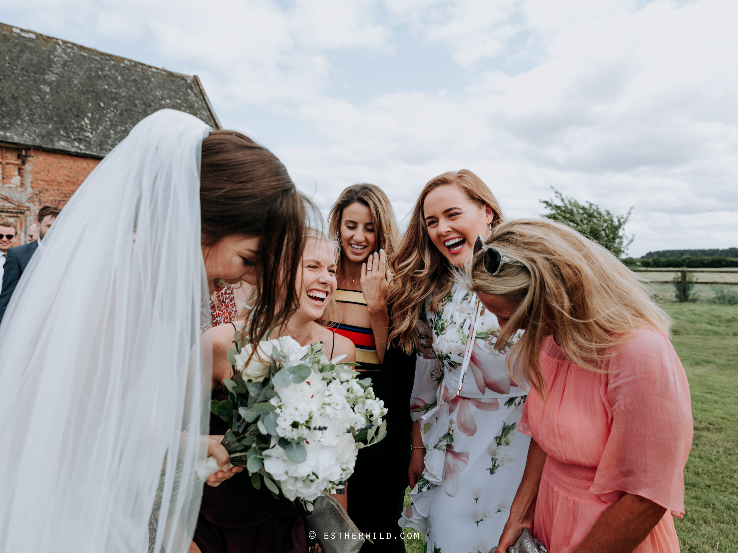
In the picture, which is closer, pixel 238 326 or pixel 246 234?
pixel 246 234

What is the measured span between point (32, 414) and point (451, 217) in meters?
2.31

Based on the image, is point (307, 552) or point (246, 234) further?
point (307, 552)

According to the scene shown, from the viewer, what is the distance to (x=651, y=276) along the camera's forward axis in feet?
55.2

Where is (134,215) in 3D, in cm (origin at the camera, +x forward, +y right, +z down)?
(140, -74, -19)

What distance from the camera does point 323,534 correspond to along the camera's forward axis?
6.96 ft

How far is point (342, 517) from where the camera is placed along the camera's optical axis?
213 centimetres

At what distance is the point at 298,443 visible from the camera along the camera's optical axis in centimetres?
167

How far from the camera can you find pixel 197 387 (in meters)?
1.39

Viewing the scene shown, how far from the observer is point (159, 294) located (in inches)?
53.1

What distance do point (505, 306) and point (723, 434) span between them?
6772mm

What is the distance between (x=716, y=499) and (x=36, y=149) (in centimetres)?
2589

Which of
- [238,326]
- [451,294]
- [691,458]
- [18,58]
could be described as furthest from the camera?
[18,58]

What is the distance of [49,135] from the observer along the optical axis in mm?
20458

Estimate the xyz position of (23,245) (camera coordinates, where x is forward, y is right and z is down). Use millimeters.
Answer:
(4743, -3712, -327)

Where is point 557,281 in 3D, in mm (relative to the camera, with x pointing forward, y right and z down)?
(1604, 676, 18)

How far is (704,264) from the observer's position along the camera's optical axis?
62.9ft

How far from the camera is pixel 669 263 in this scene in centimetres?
2204

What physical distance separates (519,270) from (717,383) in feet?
31.3

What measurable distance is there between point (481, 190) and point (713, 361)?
10917 mm

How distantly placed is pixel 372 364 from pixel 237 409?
153 cm

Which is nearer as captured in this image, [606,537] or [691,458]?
[606,537]

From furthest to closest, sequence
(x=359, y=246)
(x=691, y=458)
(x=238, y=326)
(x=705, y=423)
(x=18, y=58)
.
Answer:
(x=18, y=58) → (x=705, y=423) → (x=691, y=458) → (x=359, y=246) → (x=238, y=326)
